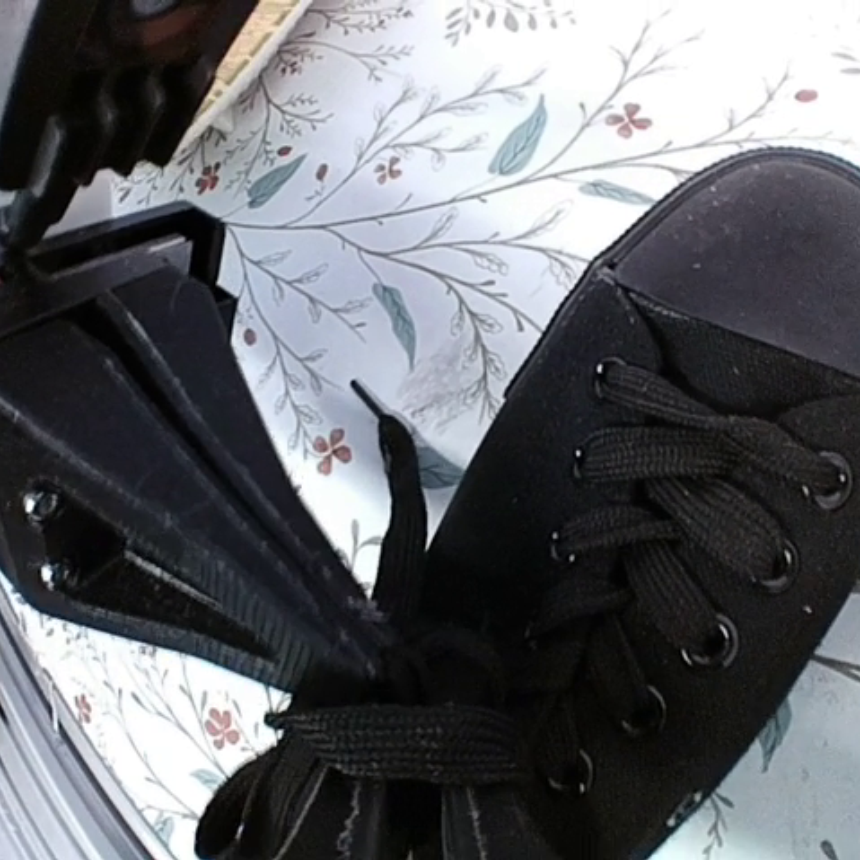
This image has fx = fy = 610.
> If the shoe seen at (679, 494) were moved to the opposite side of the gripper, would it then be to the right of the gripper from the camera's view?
No.
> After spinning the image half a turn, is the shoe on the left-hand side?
Yes.
